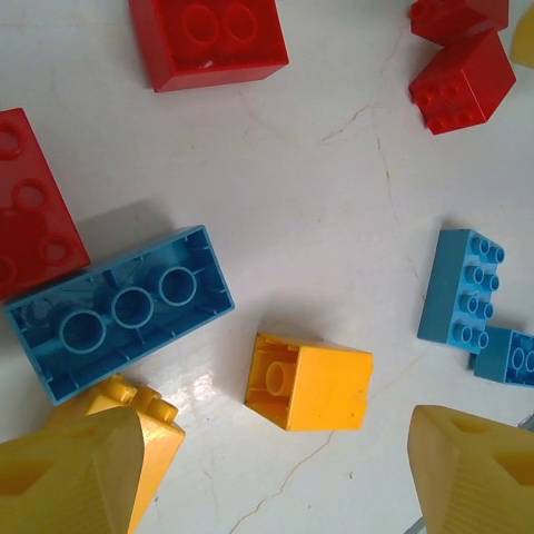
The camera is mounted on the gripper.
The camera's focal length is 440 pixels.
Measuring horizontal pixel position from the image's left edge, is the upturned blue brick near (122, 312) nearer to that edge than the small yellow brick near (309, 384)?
Yes.
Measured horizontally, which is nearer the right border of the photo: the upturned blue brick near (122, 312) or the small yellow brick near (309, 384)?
The small yellow brick.
